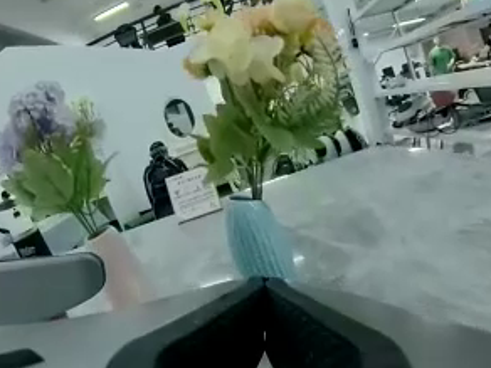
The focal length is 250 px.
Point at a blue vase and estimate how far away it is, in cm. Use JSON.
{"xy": [263, 236], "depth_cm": 22.3}
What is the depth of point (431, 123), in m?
1.84
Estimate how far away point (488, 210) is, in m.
0.25
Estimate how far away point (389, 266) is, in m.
0.24
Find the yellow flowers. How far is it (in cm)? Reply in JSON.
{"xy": [254, 57], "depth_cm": 16.2}
